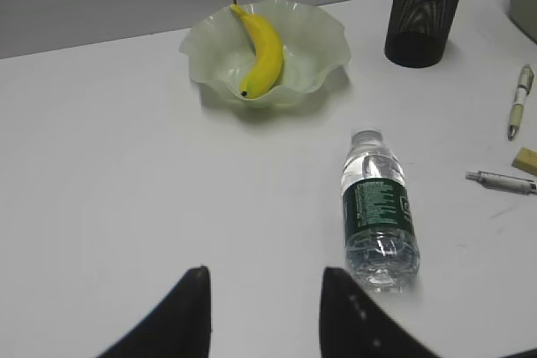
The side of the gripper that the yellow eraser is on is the right.
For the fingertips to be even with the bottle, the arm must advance 21.0 centimeters.
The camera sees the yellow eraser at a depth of 44.9 centimeters.
